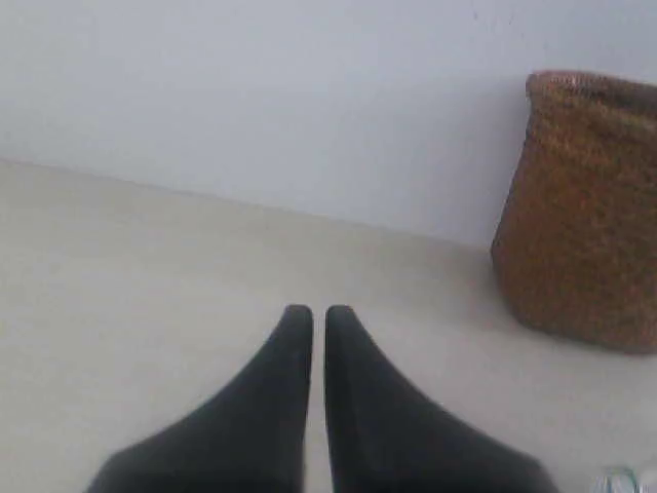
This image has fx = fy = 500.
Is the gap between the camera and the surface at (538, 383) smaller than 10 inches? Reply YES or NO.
NO

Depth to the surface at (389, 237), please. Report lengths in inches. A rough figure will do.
The depth is 28 inches.

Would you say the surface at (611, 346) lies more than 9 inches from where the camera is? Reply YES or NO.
YES

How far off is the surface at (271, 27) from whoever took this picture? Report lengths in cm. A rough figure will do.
Approximately 60 centimetres.

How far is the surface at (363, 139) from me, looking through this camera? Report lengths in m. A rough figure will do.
It's roughly 0.65 metres from the lens.

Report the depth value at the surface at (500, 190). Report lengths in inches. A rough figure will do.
Approximately 26 inches.

